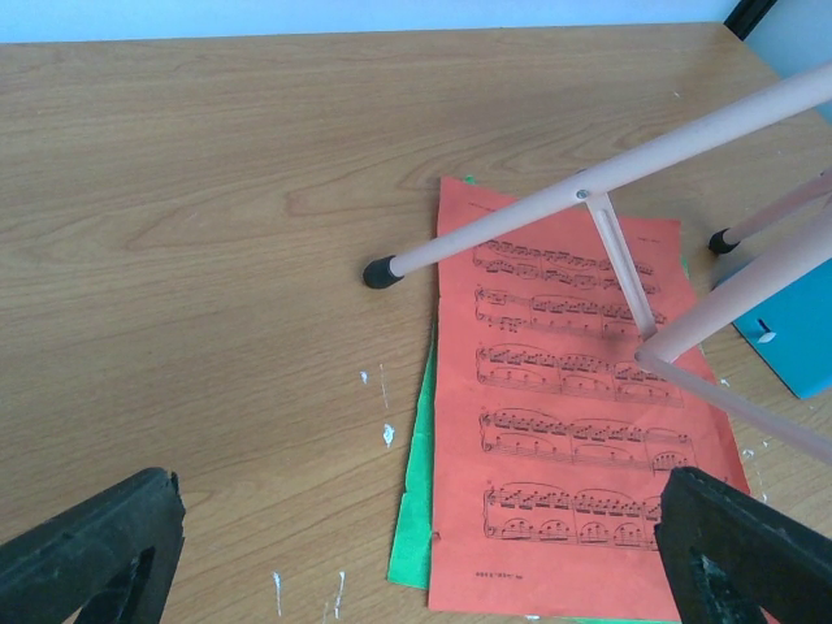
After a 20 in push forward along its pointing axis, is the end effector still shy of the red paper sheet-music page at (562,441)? No
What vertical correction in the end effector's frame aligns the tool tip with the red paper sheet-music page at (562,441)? Down: 5.3 in
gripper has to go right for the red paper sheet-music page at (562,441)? Yes
